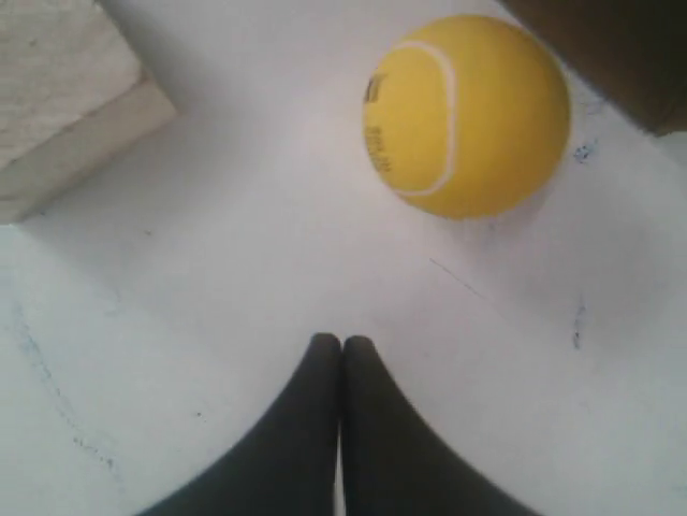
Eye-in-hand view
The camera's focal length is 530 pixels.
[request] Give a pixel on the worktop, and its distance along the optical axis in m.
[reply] (x=216, y=268), 0.181 metres
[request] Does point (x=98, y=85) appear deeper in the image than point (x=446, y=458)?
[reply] yes
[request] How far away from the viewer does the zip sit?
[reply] I don't see a zip.
